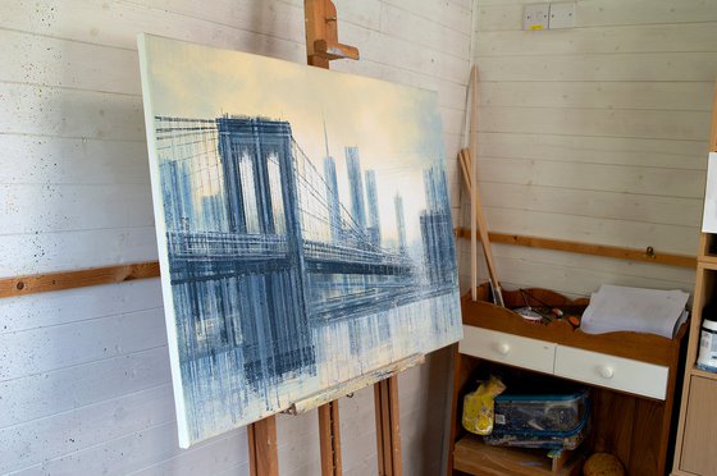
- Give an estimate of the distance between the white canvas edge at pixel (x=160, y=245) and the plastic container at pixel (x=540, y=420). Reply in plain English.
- They're about 4.8 feet apart.
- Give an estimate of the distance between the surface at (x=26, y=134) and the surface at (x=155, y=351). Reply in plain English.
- They're about 1.9 feet apart.
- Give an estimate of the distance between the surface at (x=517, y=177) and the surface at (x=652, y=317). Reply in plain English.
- They're about 2.2 feet apart.
